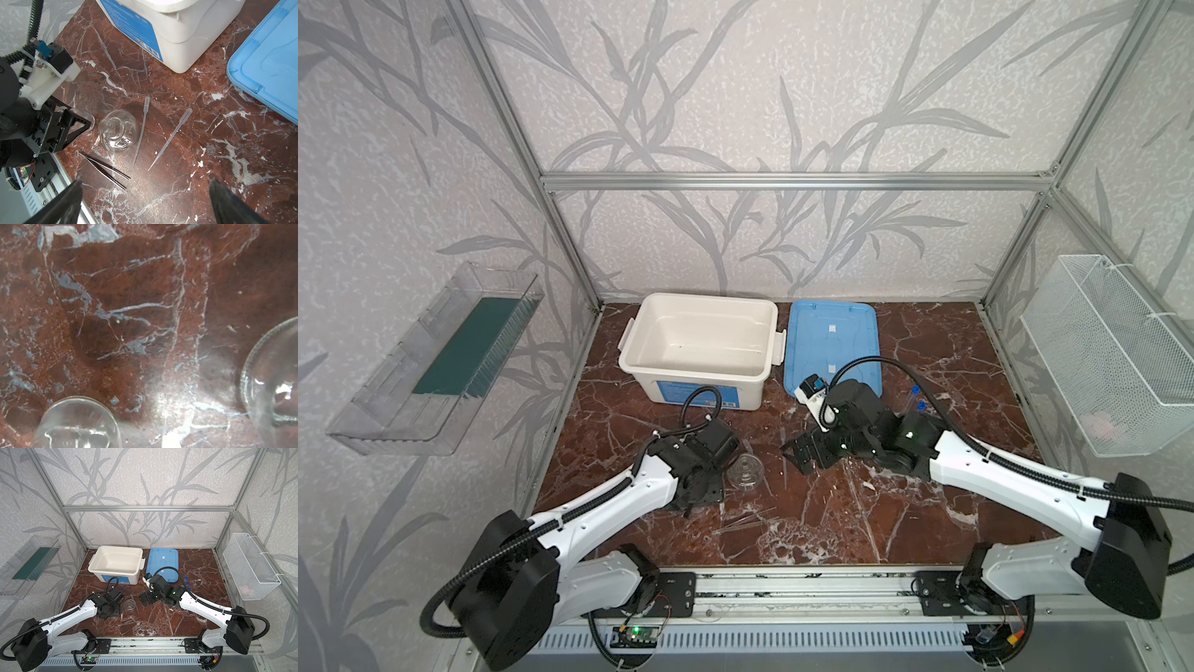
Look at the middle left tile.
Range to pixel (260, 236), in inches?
4.9 inches.
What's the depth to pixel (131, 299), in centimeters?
Roughly 11.7 centimeters from the viewpoint.
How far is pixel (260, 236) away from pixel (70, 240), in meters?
Just about 0.083 meters.
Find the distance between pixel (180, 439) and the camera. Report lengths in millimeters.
138 millimeters from the camera.
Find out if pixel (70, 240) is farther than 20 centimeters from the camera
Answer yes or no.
No
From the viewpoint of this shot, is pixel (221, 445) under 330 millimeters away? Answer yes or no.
Yes
